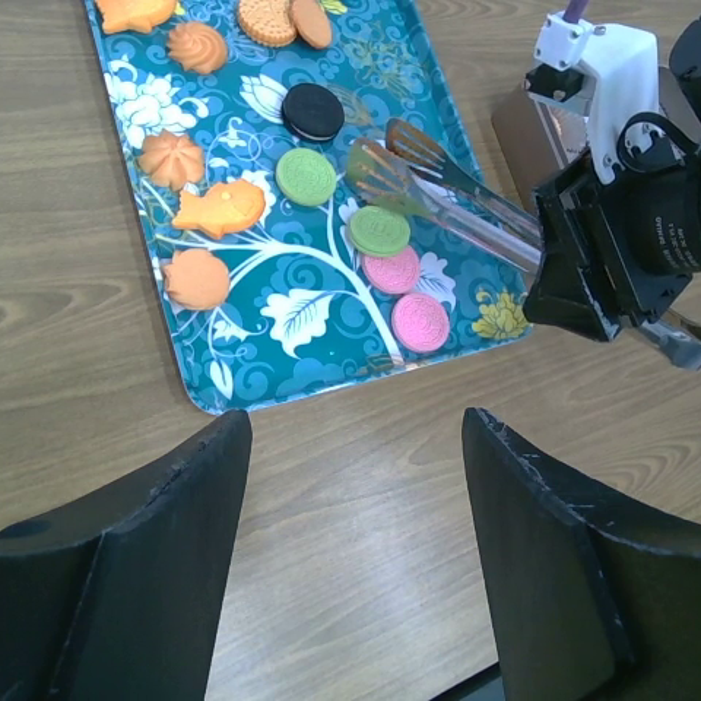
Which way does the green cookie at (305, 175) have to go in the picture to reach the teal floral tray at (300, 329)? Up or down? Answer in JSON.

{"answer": "down"}

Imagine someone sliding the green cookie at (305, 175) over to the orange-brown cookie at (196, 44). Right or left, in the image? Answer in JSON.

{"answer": "left"}

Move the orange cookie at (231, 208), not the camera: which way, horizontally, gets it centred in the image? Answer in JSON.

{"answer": "right"}

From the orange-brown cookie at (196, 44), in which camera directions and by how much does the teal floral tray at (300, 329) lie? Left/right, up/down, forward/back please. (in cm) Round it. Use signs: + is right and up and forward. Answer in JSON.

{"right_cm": 8, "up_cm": -20, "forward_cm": -2}

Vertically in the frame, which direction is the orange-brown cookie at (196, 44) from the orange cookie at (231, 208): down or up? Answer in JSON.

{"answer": "up"}

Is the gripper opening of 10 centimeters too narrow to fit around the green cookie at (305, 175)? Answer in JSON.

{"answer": false}

